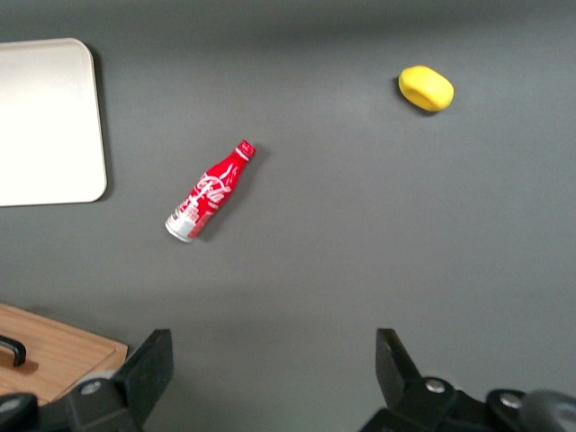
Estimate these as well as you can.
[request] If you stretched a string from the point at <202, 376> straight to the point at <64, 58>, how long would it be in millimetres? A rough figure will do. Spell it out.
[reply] Five hundred ninety-eight millimetres
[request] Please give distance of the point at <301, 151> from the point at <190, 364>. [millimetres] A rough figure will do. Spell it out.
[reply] Four hundred twenty-five millimetres
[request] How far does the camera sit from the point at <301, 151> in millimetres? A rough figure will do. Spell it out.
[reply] Five hundred sixty-five millimetres
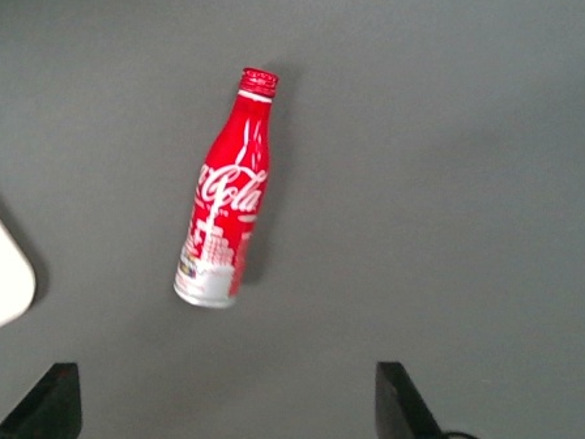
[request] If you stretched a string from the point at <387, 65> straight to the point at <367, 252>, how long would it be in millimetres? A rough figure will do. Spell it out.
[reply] One hundred fifty-four millimetres
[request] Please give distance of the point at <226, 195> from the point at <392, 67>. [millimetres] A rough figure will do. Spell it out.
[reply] One hundred sixty-five millimetres
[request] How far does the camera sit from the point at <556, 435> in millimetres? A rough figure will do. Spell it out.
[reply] Four hundred ninety-six millimetres
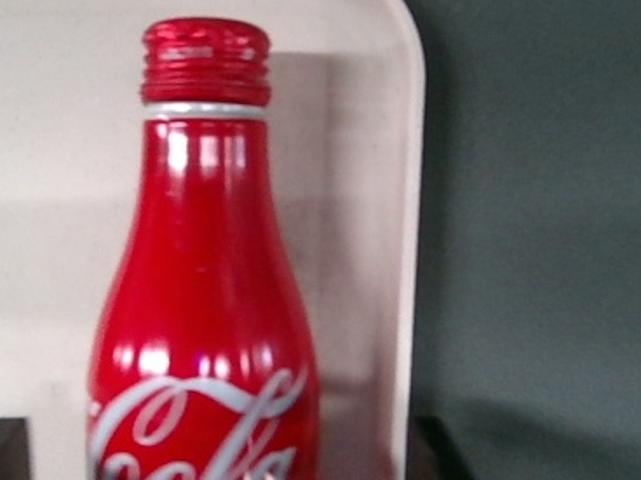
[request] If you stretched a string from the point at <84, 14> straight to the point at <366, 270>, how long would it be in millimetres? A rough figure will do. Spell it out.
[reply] One hundred four millimetres
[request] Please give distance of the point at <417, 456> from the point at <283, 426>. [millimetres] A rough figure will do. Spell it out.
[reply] Twenty-seven millimetres
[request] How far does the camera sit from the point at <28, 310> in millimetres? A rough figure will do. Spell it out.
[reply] One hundred eighty-eight millimetres
